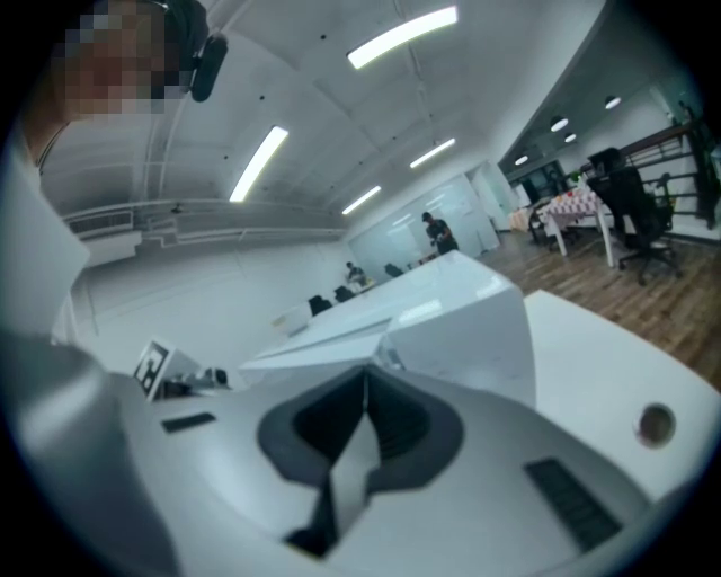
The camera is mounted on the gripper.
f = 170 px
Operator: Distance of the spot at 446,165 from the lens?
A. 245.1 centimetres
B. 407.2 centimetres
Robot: B. 407.2 centimetres
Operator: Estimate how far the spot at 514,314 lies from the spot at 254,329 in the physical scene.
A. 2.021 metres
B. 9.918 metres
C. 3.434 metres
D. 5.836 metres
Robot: C. 3.434 metres
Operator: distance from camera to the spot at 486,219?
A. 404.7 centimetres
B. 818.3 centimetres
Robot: A. 404.7 centimetres
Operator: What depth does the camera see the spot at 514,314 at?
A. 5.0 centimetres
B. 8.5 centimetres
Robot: B. 8.5 centimetres
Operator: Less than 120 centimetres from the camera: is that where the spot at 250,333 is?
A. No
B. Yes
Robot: A. No
